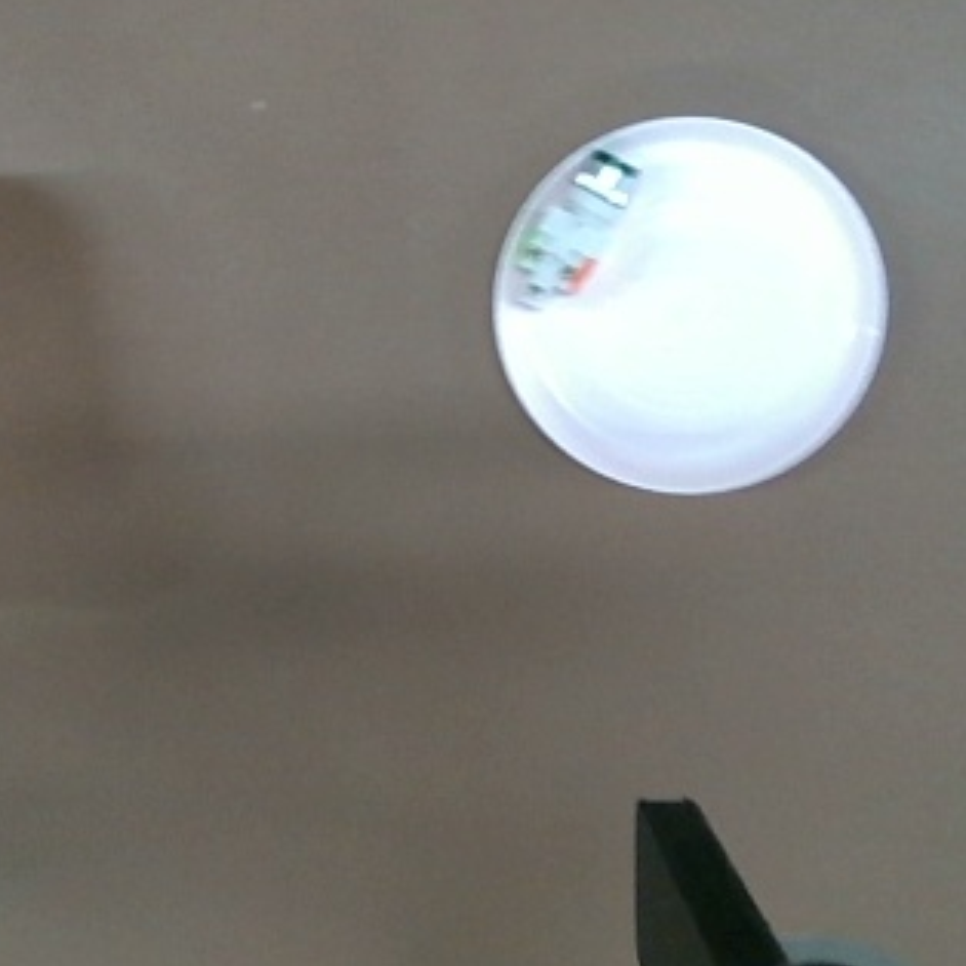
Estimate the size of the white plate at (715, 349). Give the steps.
True span: about 18.7 cm
Edge pixels: (493, 304), (884, 304)
Span in pixels = 884 - 493 = 391 px
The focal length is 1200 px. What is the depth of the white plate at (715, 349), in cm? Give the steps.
Distance = focal length * true span / span in pixels = 1200 * 18.7 / 391 = 57.4 cm
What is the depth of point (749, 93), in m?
0.58
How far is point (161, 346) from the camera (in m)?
0.68
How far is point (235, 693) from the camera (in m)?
0.69
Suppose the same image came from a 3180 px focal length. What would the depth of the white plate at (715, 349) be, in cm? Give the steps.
Distance = focal length * true span / span in pixels = 3180 * 18.7 / 391 = 152.1 cm
